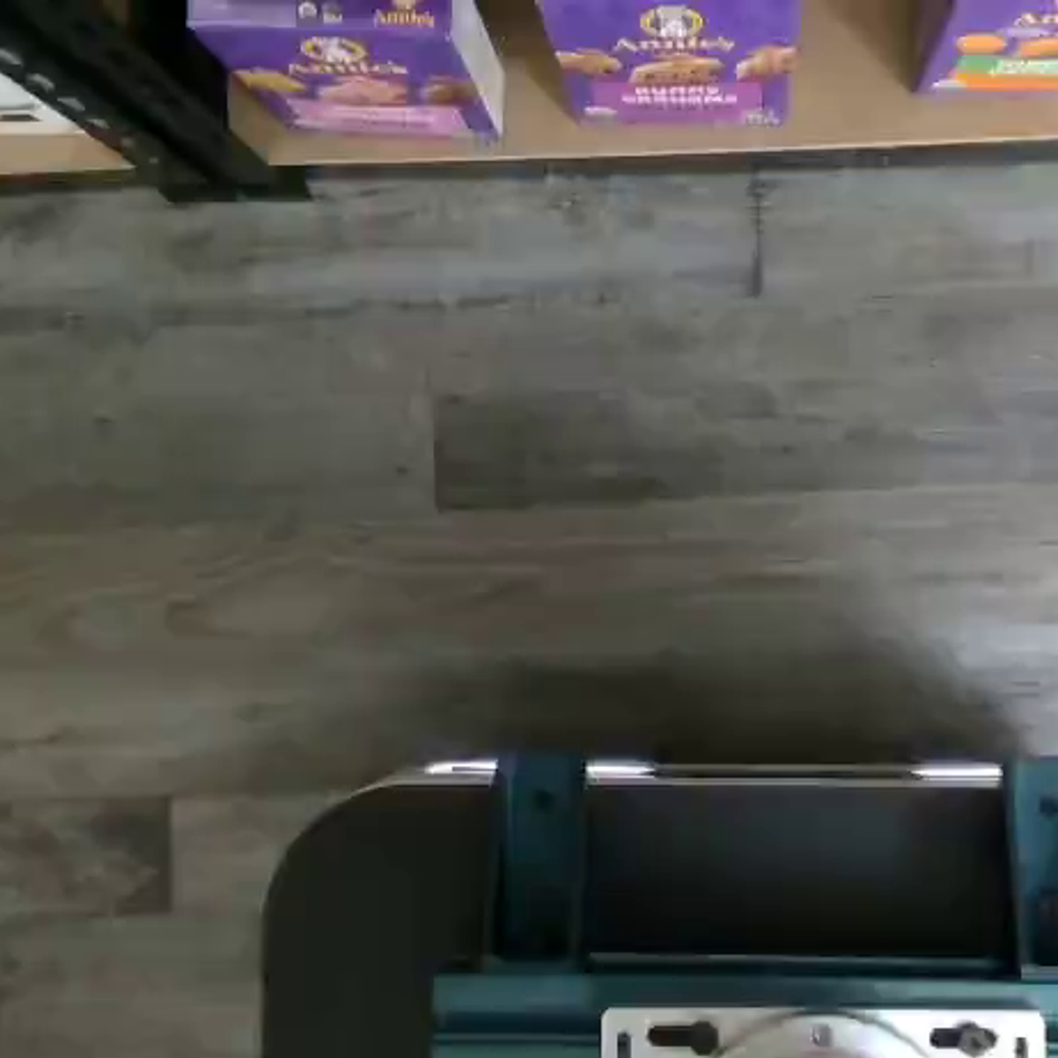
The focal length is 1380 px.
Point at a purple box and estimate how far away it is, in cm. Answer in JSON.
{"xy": [349, 65], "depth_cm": 77.5}
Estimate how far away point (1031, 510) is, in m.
0.98
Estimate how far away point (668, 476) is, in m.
0.99
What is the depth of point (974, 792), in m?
0.65
